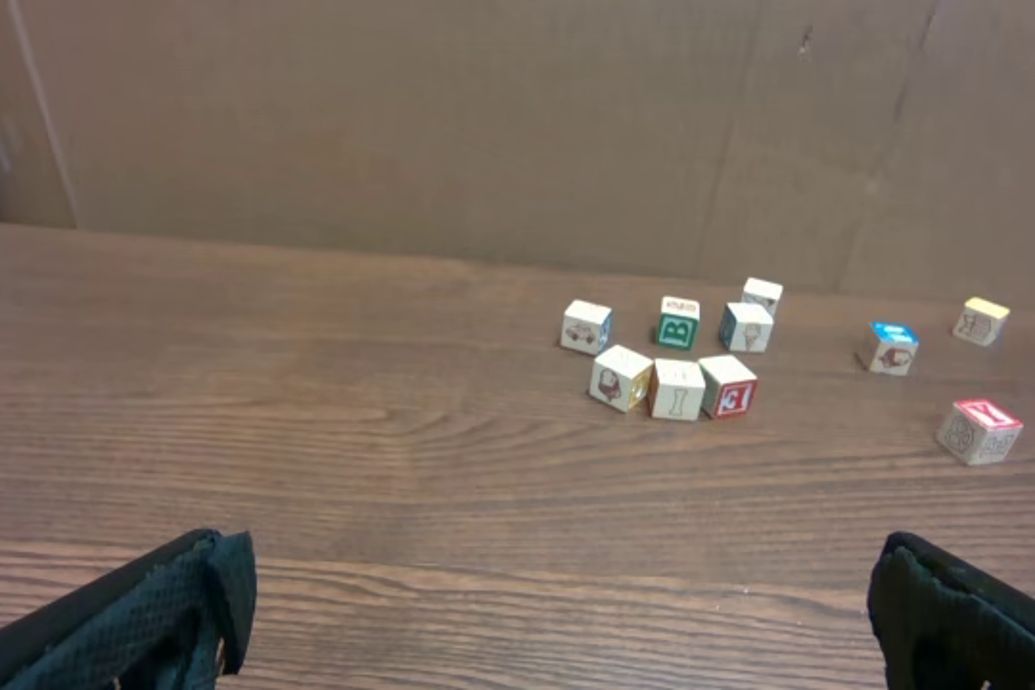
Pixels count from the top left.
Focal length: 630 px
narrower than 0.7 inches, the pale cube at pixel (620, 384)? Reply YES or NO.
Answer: NO
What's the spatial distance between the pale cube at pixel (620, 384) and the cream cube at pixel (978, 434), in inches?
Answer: 9 inches
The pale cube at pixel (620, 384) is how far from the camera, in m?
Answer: 0.41 meters
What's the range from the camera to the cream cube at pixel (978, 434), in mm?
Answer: 390 millimeters
